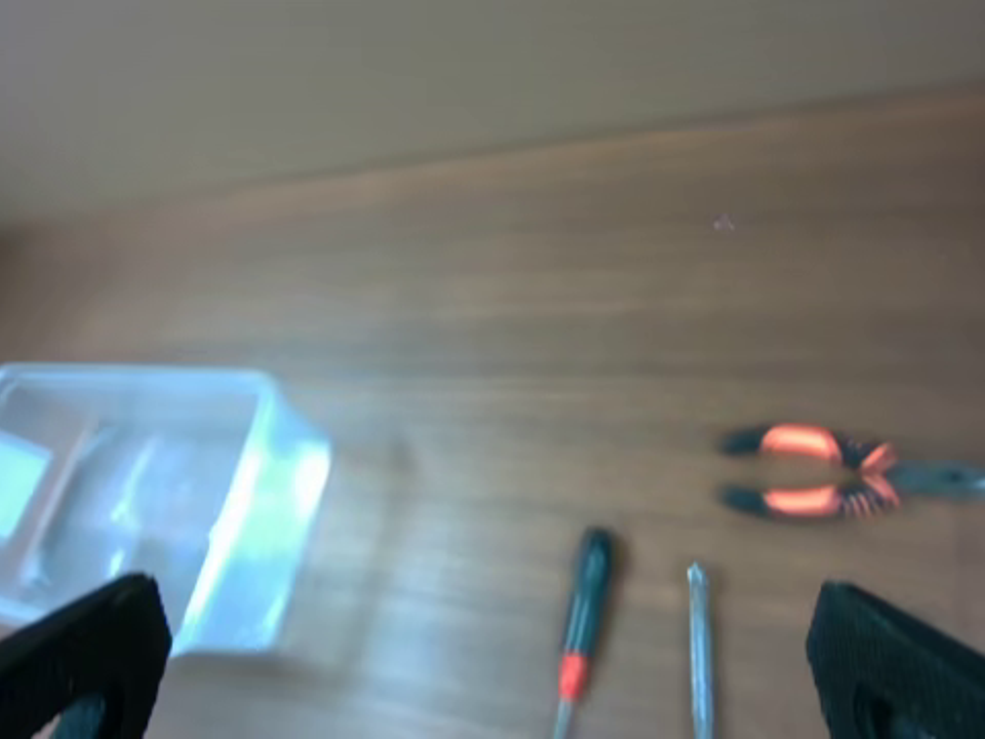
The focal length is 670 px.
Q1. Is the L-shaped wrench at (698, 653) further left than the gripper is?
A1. no

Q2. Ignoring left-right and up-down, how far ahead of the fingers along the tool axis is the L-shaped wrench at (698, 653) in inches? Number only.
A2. 8.0

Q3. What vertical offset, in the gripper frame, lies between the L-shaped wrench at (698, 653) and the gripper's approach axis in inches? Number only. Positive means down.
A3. 9.1

